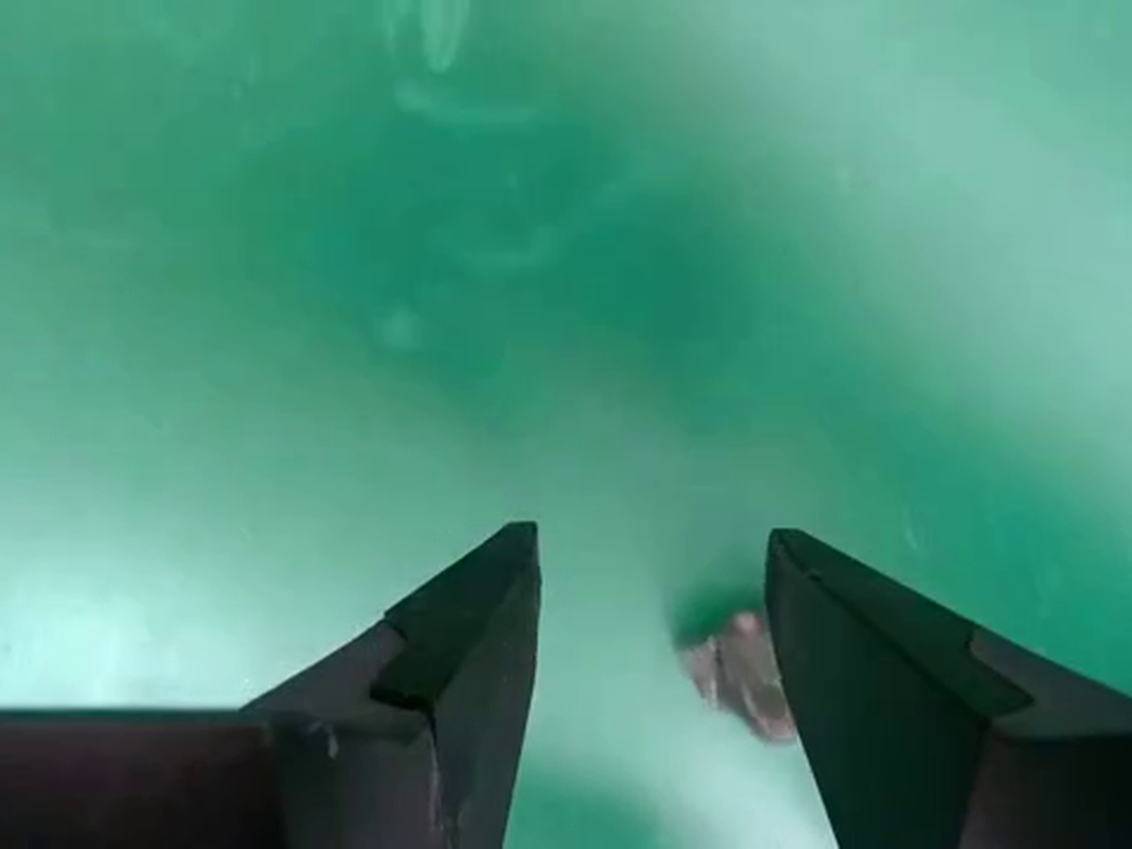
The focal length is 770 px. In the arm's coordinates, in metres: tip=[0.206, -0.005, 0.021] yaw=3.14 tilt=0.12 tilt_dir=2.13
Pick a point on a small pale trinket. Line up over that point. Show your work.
Small pale trinket: pixel (732, 673)
Spot straight below the gripper: (641, 490)
Offset right in the image ≈ 0.019 m
Offset up in the image ≈ -0.042 m
Image right, in the arm's axes = (cos(yaw), sin(yaw)) = (cos(3.14), sin(3.14)) = (-1.000, 0.002)
Image up, in the arm's axes = (-sin(yaw), cos(yaw)) = (-0.002, -1.000)
Move = offset right × image right + offset up × image up = 0.019 × (-1.000, 0.002) + (-0.042) × (-0.002, -1.000) = (-0.019, 0.042) m
Target = tip + move = (0.206, -0.005) + (-0.019, 0.042) = (0.187, 0.037) m
Length of the move = √((-0.019)² + 0.042²) = 0.046 m
Already lined up (within 0.02 m)? 0.046 ≥ 0.02, so no
